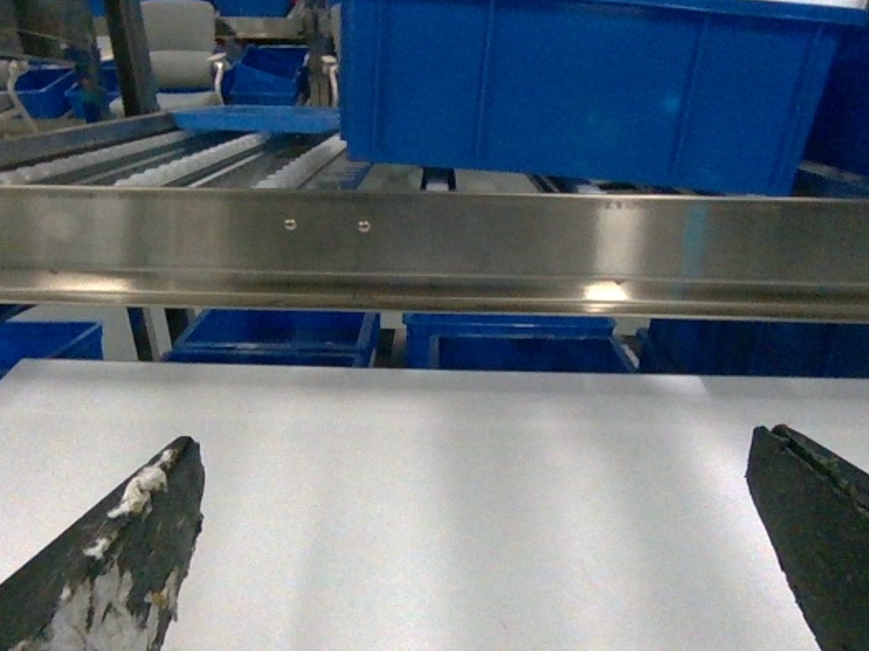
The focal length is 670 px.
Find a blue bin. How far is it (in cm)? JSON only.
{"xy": [494, 106], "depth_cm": 62.2}
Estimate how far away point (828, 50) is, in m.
0.583
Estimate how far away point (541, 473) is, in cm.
49.4
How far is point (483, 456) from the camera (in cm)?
50.8
